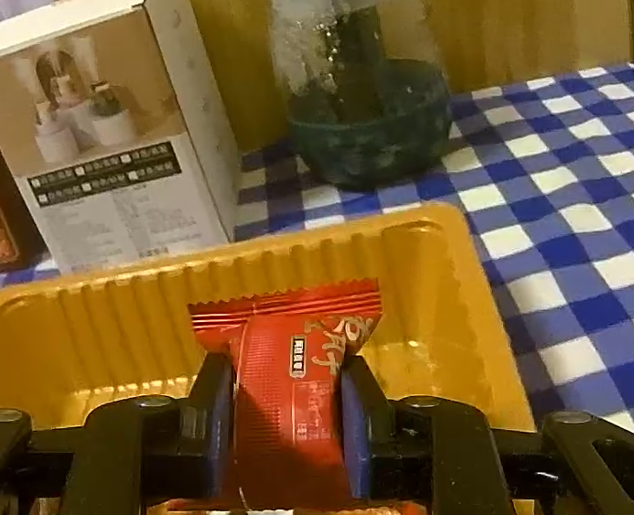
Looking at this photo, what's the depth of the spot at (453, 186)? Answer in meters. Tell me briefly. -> 0.487 metres.
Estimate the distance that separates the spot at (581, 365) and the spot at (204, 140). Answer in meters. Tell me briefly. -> Best guess: 0.291 metres.
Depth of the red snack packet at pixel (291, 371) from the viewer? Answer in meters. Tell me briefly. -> Around 0.138 metres.
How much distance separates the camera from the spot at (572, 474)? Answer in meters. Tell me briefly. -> Close to 0.078 metres.
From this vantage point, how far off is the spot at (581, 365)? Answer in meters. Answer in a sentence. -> It's roughly 0.321 metres from the lens.
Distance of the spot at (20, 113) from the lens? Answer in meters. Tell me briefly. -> About 0.418 metres.
